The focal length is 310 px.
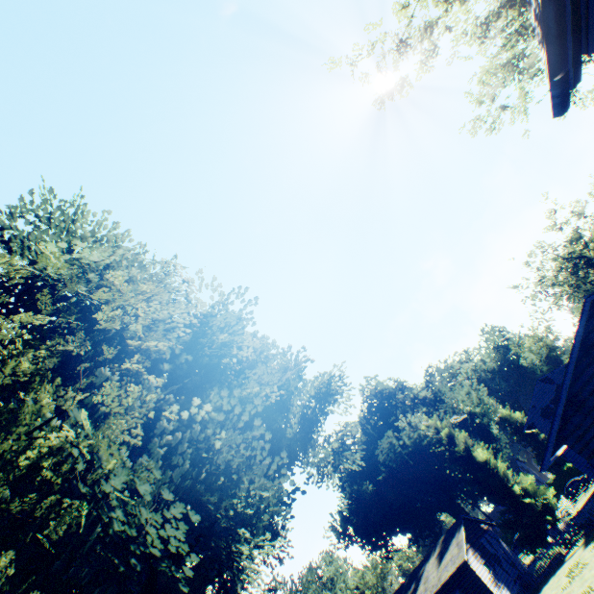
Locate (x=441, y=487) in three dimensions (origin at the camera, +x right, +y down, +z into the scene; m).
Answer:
(18.52, 24.41, 39.48)

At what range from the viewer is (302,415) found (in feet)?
114

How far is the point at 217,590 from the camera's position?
29096 mm

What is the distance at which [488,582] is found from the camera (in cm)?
2415

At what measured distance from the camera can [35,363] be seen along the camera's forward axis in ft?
29.0

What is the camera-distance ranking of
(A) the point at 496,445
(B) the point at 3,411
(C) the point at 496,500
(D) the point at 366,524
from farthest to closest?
(A) the point at 496,445 → (D) the point at 366,524 → (C) the point at 496,500 → (B) the point at 3,411

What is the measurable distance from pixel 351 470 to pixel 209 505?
39.7m

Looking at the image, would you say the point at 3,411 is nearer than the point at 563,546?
Yes

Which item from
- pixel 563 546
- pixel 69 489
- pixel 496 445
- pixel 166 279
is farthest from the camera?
pixel 496 445

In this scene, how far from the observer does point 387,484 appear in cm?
4113

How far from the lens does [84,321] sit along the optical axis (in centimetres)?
1600

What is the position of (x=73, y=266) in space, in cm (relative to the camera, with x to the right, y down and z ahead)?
(-1209, -166, 1662)

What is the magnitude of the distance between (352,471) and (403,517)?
11.7m

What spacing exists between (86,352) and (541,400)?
155 feet

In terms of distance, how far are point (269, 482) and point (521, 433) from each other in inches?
2571

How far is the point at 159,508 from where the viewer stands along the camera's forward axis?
1301 cm

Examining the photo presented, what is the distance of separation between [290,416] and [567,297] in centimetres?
4555

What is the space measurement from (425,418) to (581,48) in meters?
41.6

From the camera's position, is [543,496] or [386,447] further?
[386,447]

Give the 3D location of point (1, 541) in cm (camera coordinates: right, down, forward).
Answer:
(-992, 819, 1033)

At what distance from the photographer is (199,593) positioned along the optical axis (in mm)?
19459

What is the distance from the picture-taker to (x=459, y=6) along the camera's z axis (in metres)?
14.3

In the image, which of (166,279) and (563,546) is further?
(563,546)
